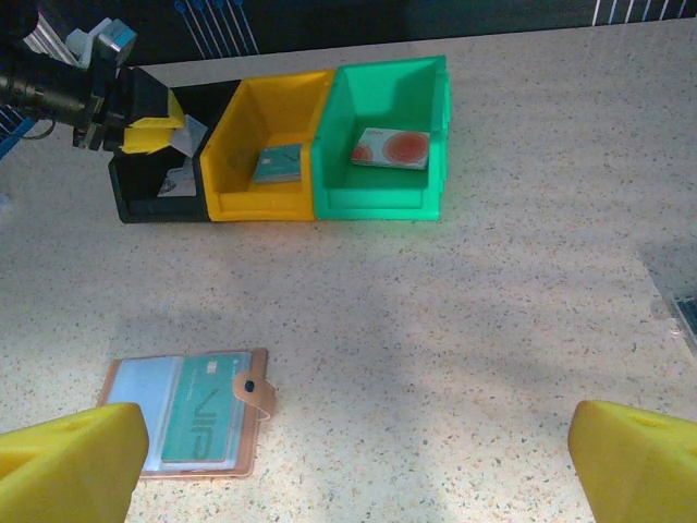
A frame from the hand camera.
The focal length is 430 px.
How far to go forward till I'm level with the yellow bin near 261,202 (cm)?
about 34.8 centimeters

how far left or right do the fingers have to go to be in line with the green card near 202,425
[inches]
left 4.8 inches

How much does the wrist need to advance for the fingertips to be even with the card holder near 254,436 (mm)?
about 172 millimeters

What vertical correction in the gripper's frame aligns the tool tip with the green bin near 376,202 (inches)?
down 2.0 inches

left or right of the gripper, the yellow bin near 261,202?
left

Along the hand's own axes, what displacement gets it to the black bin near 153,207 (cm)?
left 22.3 centimeters, then down 7.8 centimeters, then forward 38.3 centimeters

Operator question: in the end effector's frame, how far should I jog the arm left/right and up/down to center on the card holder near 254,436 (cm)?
left 7.8 centimeters, then down 19.6 centimeters

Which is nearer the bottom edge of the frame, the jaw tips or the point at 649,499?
the point at 649,499

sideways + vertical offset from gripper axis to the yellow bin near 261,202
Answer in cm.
left 9.2 centimeters, then down 6.1 centimeters

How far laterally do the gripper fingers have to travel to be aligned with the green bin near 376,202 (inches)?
right 0.8 inches

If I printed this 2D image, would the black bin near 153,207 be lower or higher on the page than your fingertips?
higher

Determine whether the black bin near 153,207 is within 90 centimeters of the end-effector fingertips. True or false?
true

